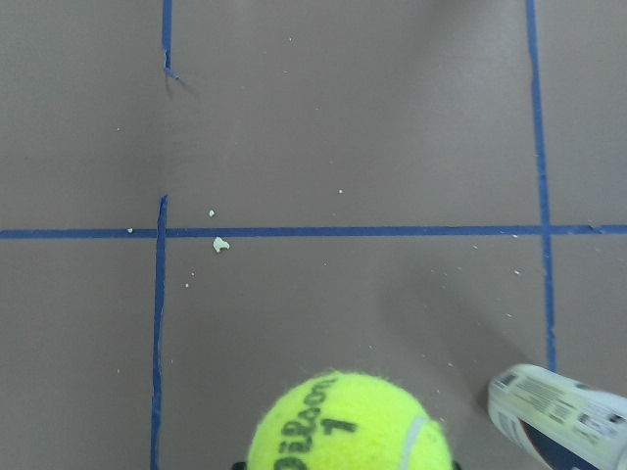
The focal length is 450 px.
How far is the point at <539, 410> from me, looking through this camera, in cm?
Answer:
35 centimeters.
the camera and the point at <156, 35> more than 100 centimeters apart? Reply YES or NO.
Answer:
NO.
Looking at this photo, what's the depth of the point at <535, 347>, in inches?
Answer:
18 inches.
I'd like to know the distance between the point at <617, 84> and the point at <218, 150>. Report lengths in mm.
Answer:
435 millimeters.
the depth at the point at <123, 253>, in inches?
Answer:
19 inches.
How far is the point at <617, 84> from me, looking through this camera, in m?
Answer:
0.49 meters.
